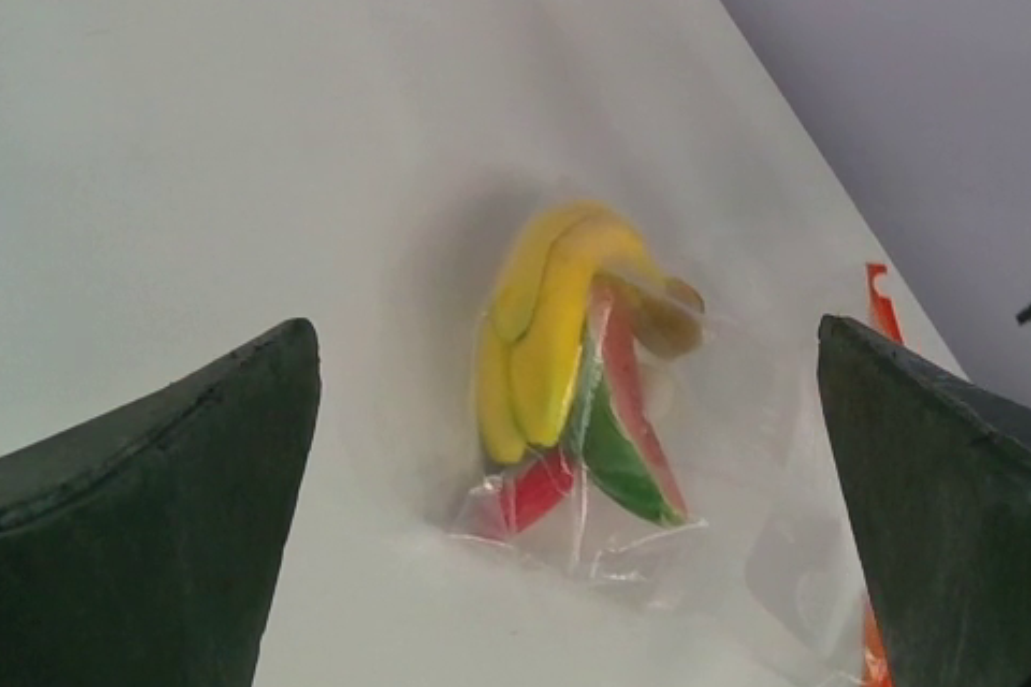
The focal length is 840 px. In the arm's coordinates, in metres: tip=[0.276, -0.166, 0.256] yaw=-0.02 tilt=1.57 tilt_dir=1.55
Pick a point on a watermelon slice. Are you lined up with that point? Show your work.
Watermelon slice: at (619, 447)
Where the gripper would land if it went straight down: (191, 639)
Gap right in the image ≈ 0.159 m
Gap up in the image ≈ 0.095 m
Image right, in the arm's axes = (cos(yaw), sin(yaw)) = (cos(-0.02), sin(-0.02)) = (1.000, -0.020)
Image up, in the arm's axes = (-sin(yaw), cos(yaw)) = (0.020, 1.000)
Move = gap right × image right + gap up × image up = 0.159 × (1.000, -0.020) + 0.095 × (0.020, 1.000) = (0.161, 0.092) m
Goal = tip + move = (0.276, -0.166) + (0.161, 0.092) = (0.437, -0.074) m
Distance to move = √(0.161² + 0.092²) = 0.185 m
Lined up (within 0.02 m)? 0.185 ≥ 0.02, so no
